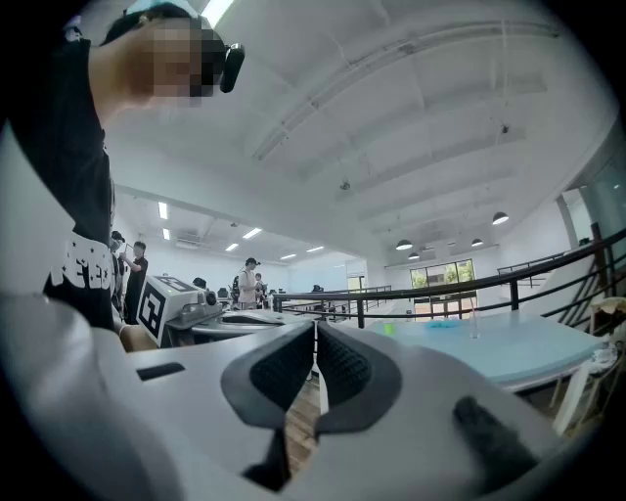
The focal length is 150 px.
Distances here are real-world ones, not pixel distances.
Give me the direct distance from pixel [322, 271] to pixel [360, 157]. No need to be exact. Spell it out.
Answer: Four hundred thirty-three centimetres
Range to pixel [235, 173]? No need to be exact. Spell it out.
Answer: Two hundred thirty-one centimetres
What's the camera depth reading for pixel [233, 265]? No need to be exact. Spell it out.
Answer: Six hundred thirty-five centimetres
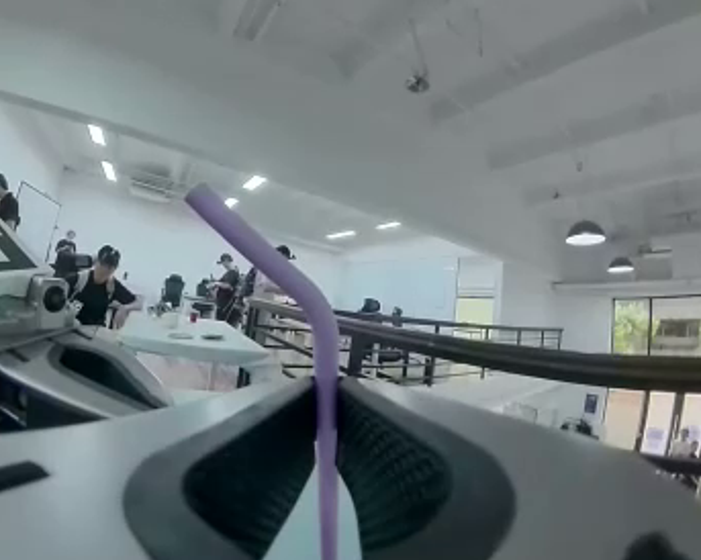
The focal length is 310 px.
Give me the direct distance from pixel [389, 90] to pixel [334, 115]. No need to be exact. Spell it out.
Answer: Ninety-two centimetres
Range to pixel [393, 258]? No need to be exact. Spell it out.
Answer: Five hundred ninety-nine centimetres
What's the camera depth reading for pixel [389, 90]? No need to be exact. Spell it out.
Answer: Three hundred forty-nine centimetres
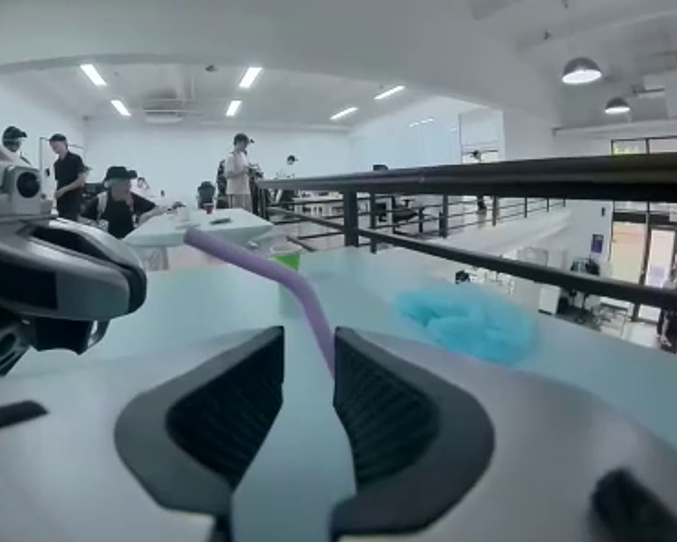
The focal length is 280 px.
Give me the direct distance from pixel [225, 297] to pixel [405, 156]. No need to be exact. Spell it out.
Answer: Five hundred seventeen centimetres
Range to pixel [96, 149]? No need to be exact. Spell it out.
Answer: Four hundred twenty-four centimetres
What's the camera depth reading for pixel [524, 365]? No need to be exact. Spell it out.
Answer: Thirty-six centimetres
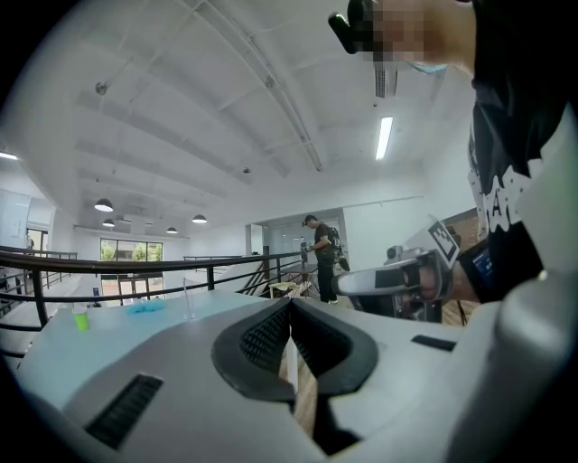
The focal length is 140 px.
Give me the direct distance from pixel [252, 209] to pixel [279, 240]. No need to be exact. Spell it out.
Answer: One hundred ninety-six centimetres
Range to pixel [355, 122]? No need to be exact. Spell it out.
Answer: Two hundred thirty-seven centimetres
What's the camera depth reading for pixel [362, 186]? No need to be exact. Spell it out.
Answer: Three hundred sixty-four centimetres
